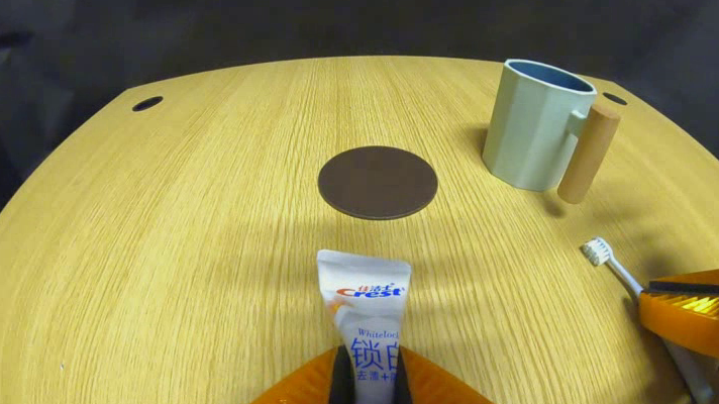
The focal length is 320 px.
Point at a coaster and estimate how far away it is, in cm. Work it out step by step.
Position in the image: (378, 183)
Opposite edges: (317, 183), (437, 183)
Size in the image = 437 − 317 = 120 px
True size ≈ 8.8 cm
Distance = focal length × true size ÷ size in the image = 320 × 8.8 ÷ 120 = 23.5 cm
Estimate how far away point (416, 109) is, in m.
0.319
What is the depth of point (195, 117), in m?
0.319
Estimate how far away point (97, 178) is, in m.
0.246
